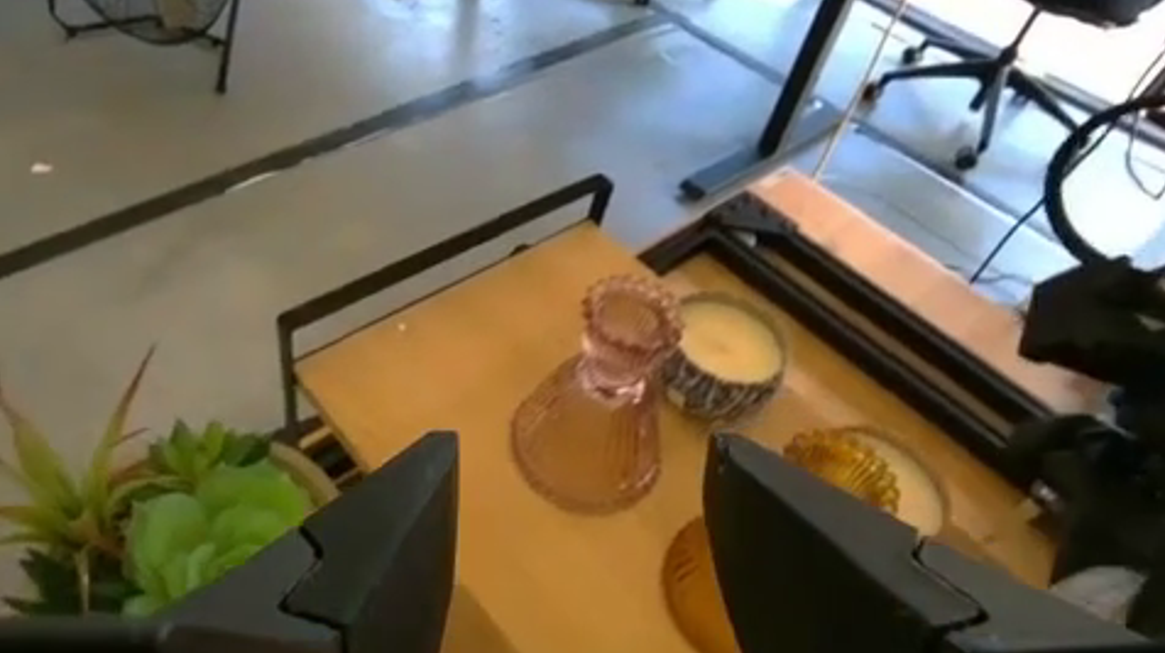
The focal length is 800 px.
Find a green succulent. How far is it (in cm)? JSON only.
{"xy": [197, 531], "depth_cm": 29.6}
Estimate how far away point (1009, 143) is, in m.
2.603
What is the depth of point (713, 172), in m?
2.233
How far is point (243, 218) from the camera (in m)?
1.929
